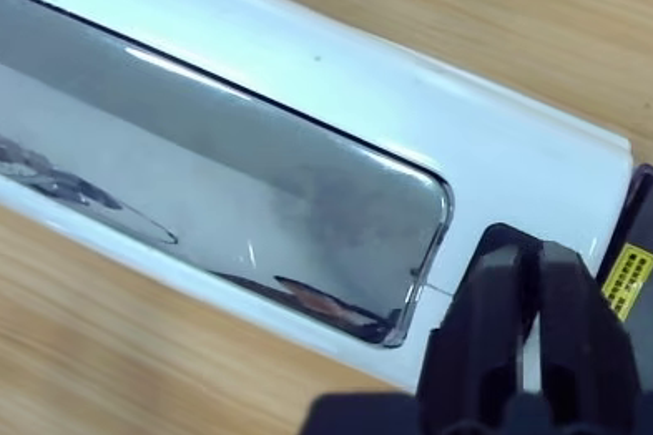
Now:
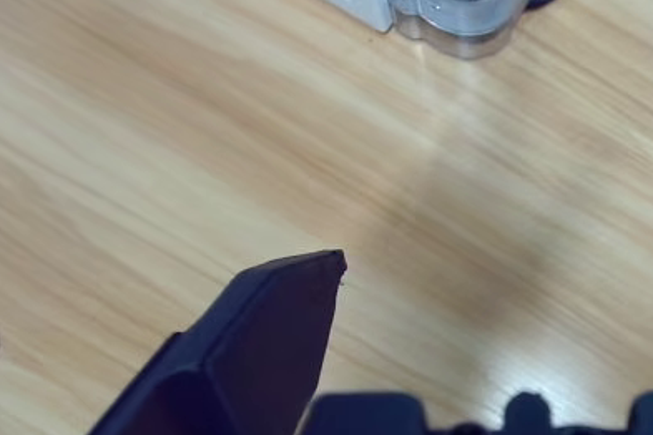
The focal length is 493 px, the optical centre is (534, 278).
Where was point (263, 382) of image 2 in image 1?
on the gripper
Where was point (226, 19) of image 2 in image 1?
hidden
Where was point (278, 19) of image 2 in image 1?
hidden
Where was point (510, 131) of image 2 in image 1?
out of view
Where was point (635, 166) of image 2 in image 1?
out of view
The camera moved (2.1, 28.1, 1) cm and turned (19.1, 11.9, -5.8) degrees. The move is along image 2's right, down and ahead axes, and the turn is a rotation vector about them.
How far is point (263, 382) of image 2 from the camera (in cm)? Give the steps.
In image 1: it moves with the camera, so can't triangulate
Estimated depth ≈ 8.7 cm
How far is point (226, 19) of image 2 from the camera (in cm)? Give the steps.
In image 1: hidden, so can't triangulate
Estimated depth ≈ 30.2 cm
